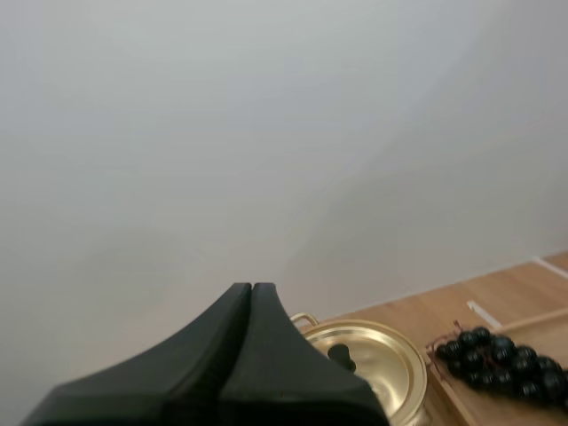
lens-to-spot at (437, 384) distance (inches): 14.8
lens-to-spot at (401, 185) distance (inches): 21.5
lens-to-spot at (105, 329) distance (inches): 21.3
